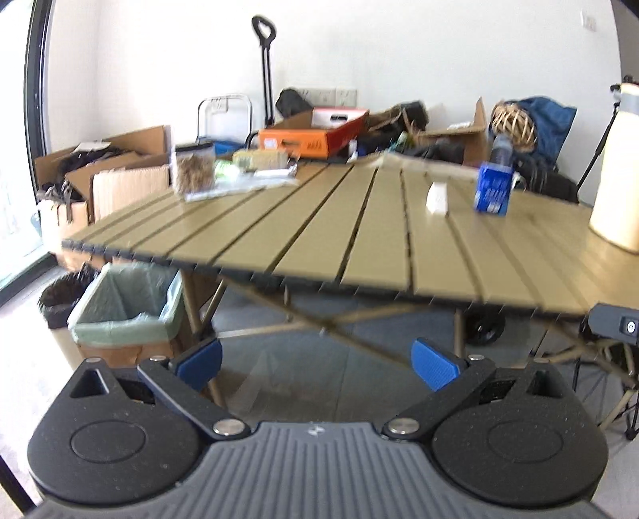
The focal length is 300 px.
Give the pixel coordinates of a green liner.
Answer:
(126, 315)

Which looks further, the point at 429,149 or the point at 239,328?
the point at 239,328

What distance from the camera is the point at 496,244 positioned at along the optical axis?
1.007 feet

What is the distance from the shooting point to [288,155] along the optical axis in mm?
654

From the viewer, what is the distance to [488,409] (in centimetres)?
6.0

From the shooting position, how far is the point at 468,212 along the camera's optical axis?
0.408m

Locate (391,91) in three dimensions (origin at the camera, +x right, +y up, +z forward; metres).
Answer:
(0.302, 0.720, 1.048)

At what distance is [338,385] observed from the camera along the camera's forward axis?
72.7 centimetres

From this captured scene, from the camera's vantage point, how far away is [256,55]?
1070mm

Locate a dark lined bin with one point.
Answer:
(60,296)

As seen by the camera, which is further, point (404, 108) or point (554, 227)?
point (404, 108)

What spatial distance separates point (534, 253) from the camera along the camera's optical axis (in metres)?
0.287

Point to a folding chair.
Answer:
(618, 407)

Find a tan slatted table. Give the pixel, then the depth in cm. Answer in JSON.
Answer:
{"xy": [360, 236], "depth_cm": 31.7}

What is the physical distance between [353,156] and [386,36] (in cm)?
70.9

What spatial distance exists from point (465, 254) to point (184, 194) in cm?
45.7

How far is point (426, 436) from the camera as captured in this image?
2.25 inches

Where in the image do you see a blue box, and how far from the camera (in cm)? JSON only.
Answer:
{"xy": [493, 188], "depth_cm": 38.7}

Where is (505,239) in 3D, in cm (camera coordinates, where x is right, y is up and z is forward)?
(23.4, 3.4, 31.9)

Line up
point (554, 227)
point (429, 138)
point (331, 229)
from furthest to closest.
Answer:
point (429, 138)
point (554, 227)
point (331, 229)

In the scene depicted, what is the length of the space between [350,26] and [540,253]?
118.4 cm

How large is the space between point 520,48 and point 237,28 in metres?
1.268

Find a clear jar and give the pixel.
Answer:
(193,170)
